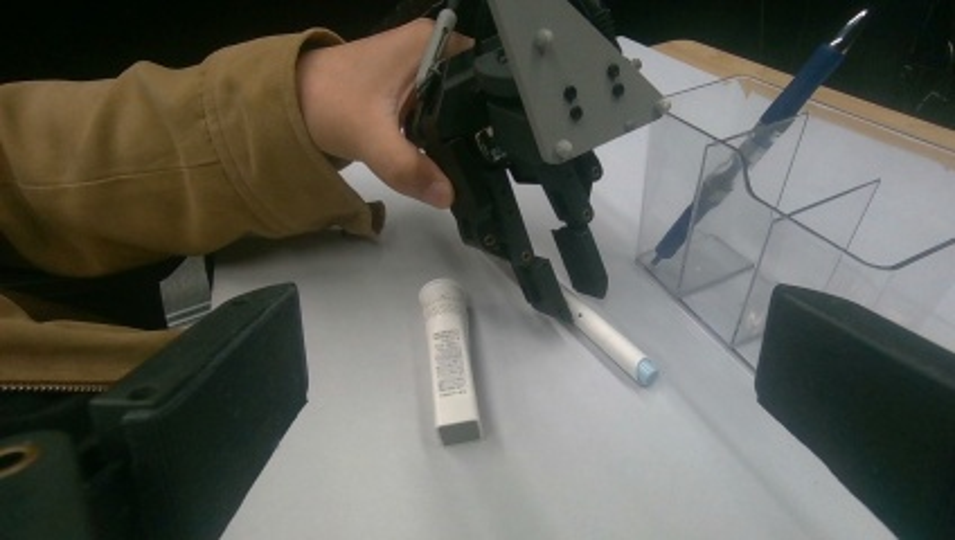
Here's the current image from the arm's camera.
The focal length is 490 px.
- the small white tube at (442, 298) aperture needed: 1.9 cm.
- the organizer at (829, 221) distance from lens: 20.7 cm.
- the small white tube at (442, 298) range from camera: 26.3 cm.
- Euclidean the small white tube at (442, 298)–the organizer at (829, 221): 18.1 cm.
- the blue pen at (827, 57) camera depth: 20.9 cm.
